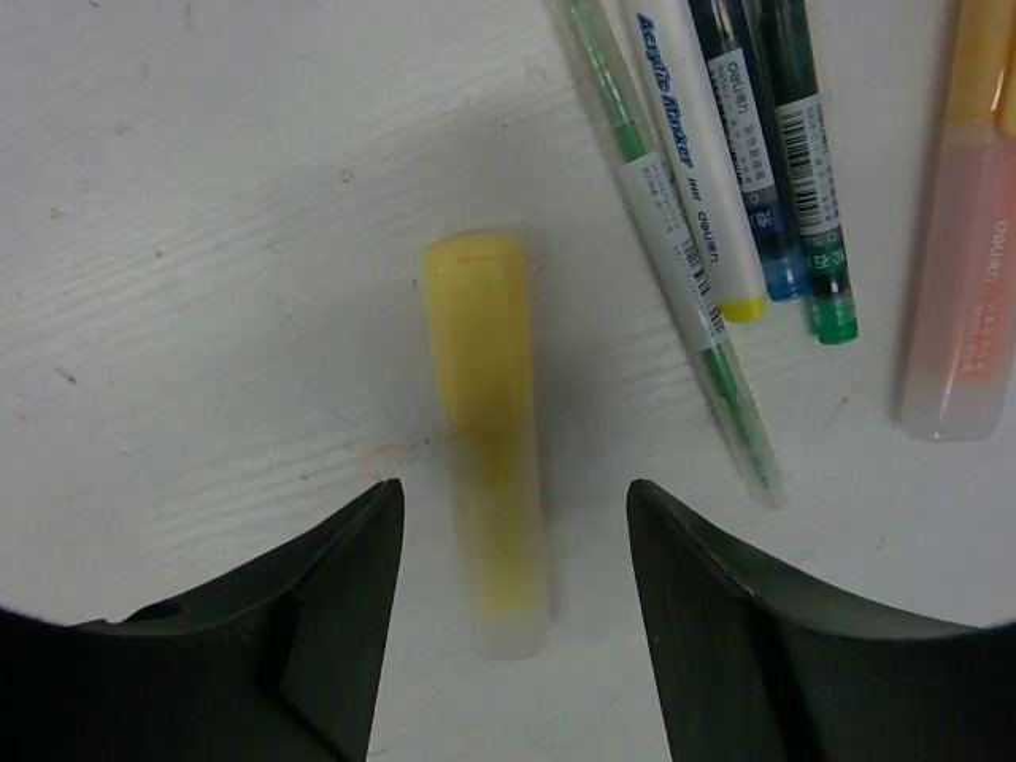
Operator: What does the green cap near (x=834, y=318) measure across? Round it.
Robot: 1 centimetre
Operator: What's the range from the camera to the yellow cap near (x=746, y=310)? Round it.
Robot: 15 centimetres
